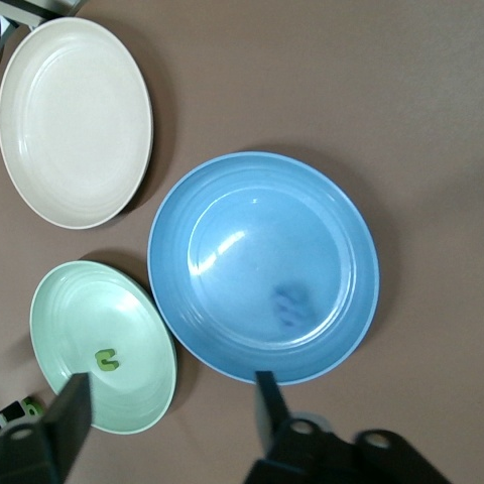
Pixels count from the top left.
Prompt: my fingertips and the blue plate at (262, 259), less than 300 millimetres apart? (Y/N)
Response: Y

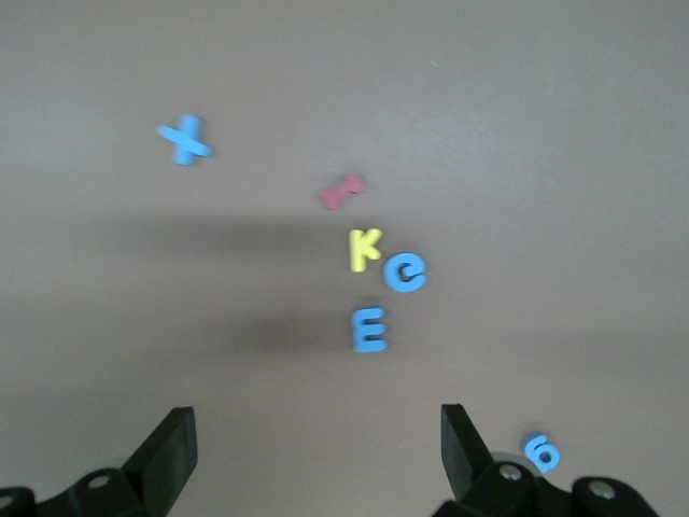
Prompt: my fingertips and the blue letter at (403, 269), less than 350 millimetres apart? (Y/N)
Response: Y

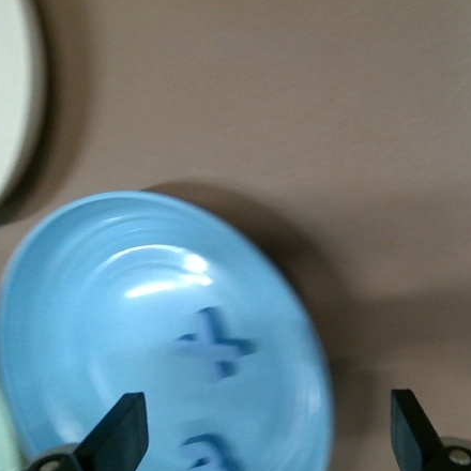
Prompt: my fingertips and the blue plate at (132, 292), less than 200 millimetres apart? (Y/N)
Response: Y

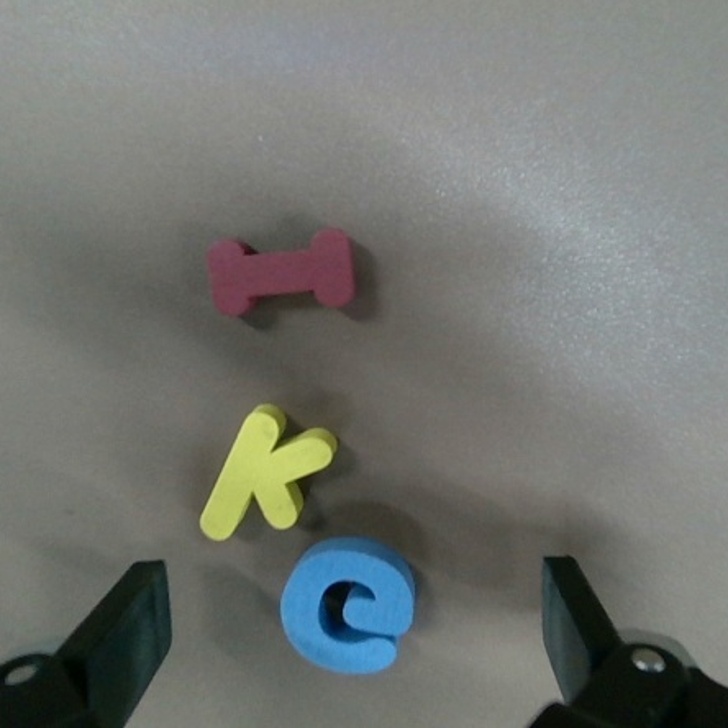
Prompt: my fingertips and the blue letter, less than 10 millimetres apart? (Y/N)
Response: N

